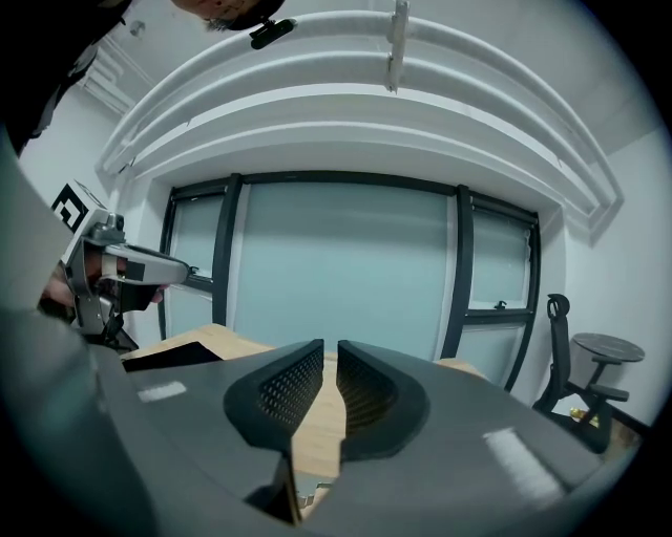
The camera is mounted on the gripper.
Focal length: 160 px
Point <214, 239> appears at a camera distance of 111.8 cm.
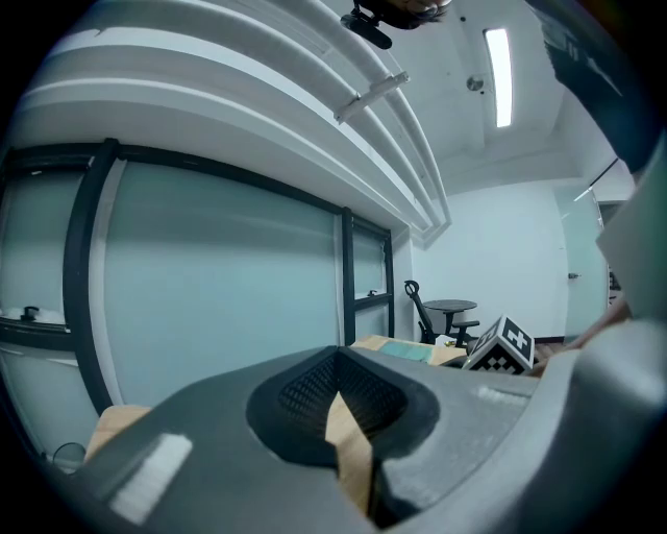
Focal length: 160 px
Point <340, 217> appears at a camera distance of 136.4 cm.
